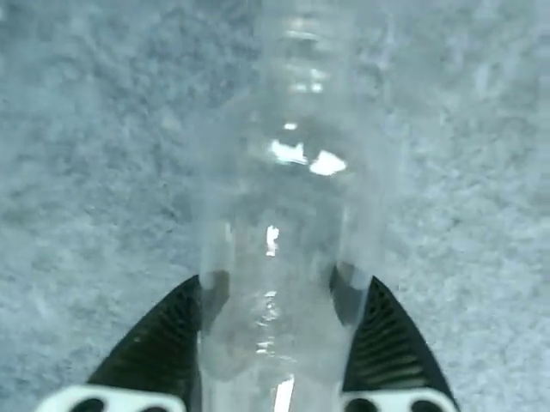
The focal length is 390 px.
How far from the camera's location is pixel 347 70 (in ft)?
0.305

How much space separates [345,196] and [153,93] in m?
0.055

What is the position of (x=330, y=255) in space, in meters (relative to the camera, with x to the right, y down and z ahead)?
(0.013, 0.014, 0.109)

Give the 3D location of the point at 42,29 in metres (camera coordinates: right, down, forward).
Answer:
(-0.058, -0.042, 0.092)

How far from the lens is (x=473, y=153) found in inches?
3.95

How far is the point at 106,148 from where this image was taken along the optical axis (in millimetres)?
104

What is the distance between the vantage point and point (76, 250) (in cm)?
11.9

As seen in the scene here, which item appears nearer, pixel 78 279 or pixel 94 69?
pixel 94 69

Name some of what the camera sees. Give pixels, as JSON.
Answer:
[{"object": "clear bottle", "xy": [288, 190]}]

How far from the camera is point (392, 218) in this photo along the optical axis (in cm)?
10.9

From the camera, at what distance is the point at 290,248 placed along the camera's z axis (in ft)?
0.353

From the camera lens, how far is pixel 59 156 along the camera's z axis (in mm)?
106

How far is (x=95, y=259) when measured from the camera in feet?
0.395

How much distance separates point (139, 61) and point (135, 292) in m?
0.071

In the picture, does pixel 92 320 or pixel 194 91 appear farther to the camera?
pixel 92 320

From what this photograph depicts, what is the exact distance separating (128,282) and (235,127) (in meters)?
0.063
